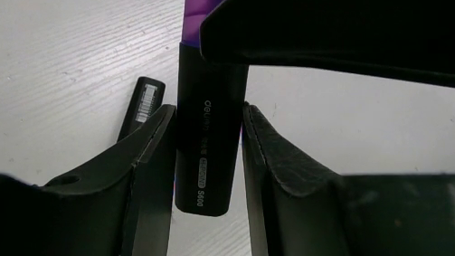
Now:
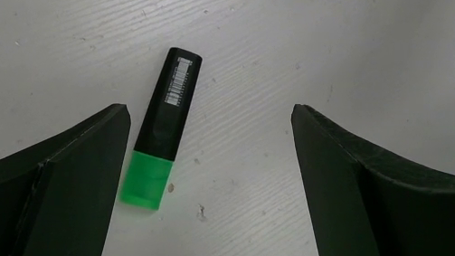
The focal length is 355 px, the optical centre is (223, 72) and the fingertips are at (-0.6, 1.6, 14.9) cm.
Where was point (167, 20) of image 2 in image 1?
[135, 55]
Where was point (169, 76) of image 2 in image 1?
[138, 99]
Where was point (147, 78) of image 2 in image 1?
[120, 103]
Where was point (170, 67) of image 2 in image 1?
[139, 92]
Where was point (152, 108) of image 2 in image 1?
[125, 126]
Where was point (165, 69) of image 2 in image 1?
[135, 94]
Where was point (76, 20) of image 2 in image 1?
[59, 58]
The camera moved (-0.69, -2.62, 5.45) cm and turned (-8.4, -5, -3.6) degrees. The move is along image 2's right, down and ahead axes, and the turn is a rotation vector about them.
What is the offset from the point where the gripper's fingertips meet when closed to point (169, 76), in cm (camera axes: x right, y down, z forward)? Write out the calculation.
In image 1: (138, 99)
Lens distortion: small
Corrected for the turn = (138, 99) rotated by (8.4, 5, 3.6) degrees = (170, 43)
Disparity in y = 43 - 76 = -33 px
Pixels from centre = 43 - 72 = -29 px
Depth = (focal length * move down - pixels from centre * move ahead) / disparity = (355 * (-2.62) - (-29) * 5.45) / (-33) = (-930.1 - (-158.05)) / (-33) = -772.05 / (-33) = 23.4 cm
Right of the camera = (x - centre x) * depth / focal length = (169 - 223) * 23.4 / 355 = -3.6 cm
Down from the camera = (y - centre y) * depth / focal length = (76 - 72) * 23.4 / 355 = 0.3 cm
From the fingertips = (right, down, depth) - fingertips = (-3.6, 0.3, 23.4) - (-0.6, 1.6, 14.9) = (-3.0, -1.3, 8.5) cm
Between the fingers? no
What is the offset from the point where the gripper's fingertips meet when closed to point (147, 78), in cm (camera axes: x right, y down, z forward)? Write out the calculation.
In image 1: (120, 103)
Lens distortion: small
Corrected for the turn = (120, 103) rotated by (8.4, 5, 3.6) degrees = (153, 45)
Disparity in y = 45 - 78 = -33 px
Pixels from centre = 45 - 72 = -27 px
Depth = (focal length * move down - pixels from centre * move ahead) / disparity = (355 * (-2.62) - (-27) * 5.45) / (-33) = (-930.1 - (-147.15)) / (-33) = -782.95 / (-33) = 23.7 cm
Right of the camera = (x - centre x) * depth / focal length = (147 - 223) * 23.7 / 355 = -5.1 cm
Down from the camera = (y - centre y) * depth / focal length = (78 - 72) * 23.7 / 355 = 0.4 cm
From the fingertips = (right, down, depth) - fingertips = (-5.1, 0.4, 23.7) - (-0.6, 1.6, 14.9) = (-4.5, -1.2, 8.8) cm
Between the fingers? no
